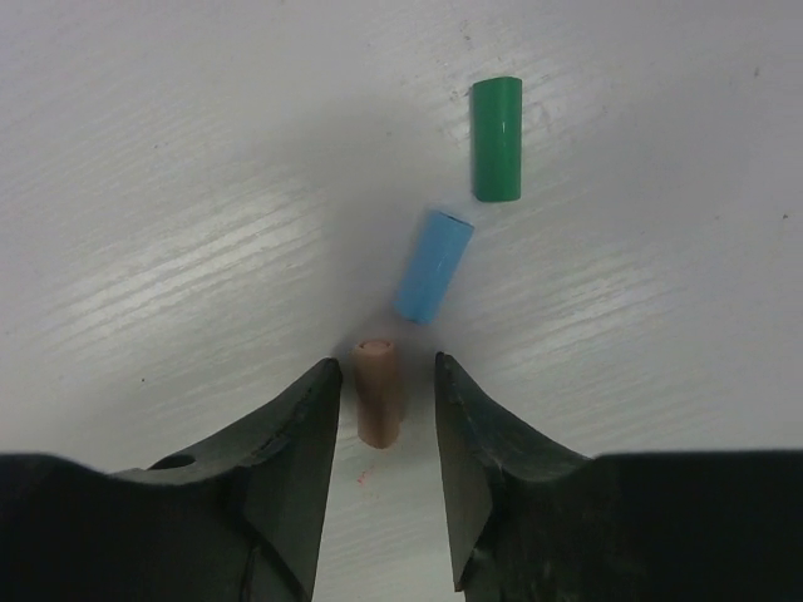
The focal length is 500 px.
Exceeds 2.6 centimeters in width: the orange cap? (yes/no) no
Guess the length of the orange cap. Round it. roughly 3 centimeters
